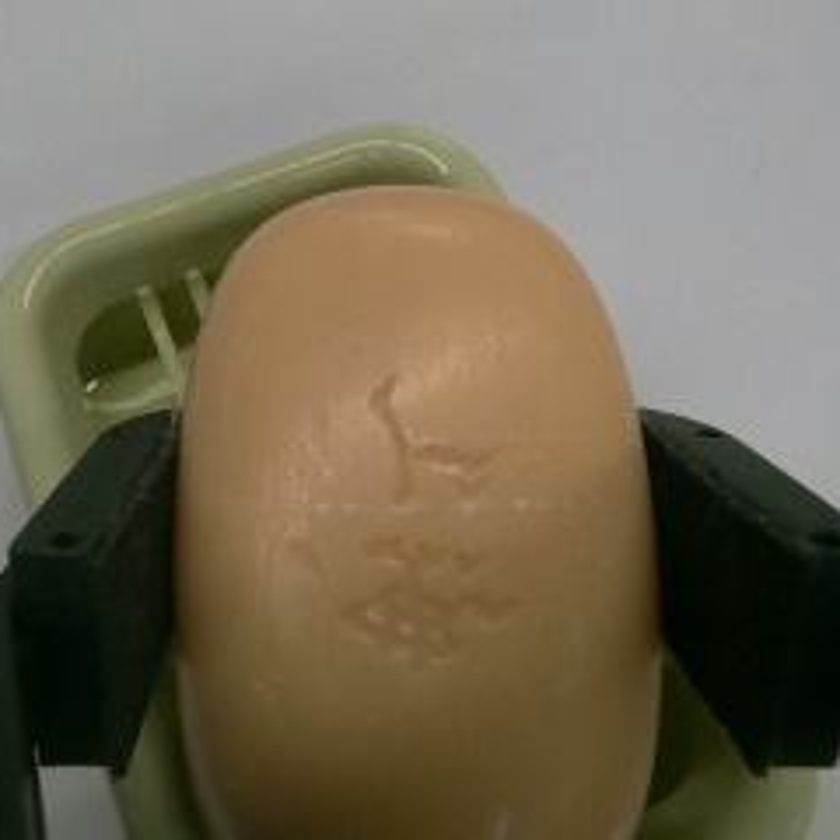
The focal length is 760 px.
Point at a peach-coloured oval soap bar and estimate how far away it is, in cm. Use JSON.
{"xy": [421, 635], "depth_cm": 7.2}
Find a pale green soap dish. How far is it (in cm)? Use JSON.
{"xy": [99, 299], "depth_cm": 12.4}
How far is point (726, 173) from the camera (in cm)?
16.2
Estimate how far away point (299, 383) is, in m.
0.079
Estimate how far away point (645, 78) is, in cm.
17.1
